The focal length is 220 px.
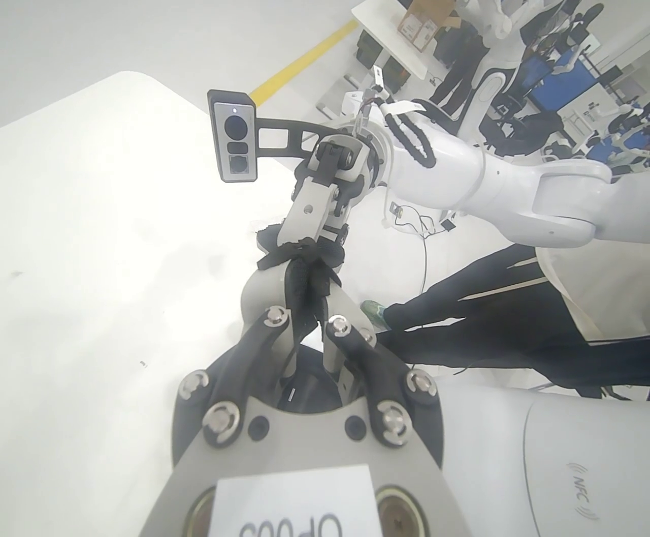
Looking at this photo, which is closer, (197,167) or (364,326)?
(364,326)

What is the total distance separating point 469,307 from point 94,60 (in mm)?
2167

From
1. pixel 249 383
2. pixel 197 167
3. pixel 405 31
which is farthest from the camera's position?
pixel 405 31

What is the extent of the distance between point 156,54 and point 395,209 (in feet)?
6.20

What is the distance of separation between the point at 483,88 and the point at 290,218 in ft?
7.76

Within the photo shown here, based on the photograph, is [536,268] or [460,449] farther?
[536,268]

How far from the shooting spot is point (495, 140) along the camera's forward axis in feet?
7.84

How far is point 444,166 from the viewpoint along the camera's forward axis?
262mm

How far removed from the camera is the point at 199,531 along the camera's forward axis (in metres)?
0.04

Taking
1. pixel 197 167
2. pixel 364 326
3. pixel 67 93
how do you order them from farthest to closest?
1. pixel 67 93
2. pixel 197 167
3. pixel 364 326

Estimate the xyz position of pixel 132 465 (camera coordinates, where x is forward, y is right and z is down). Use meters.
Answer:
(0.294, -0.234, 0.258)

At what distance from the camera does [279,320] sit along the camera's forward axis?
9.1cm

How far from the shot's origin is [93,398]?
301 millimetres

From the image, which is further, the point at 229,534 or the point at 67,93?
the point at 67,93

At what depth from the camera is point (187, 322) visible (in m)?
0.38

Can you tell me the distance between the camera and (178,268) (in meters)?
0.40

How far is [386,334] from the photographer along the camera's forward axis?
1.08 meters

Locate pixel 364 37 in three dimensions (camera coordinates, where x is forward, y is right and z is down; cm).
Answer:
(229.8, 53.1, -232.7)

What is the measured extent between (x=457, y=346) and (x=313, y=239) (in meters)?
0.84

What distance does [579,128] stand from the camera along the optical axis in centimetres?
355.8

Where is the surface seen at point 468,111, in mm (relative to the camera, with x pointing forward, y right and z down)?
(1828, 1264, -1256)

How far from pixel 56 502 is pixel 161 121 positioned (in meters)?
0.63

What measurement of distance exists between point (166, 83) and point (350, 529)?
1956 millimetres
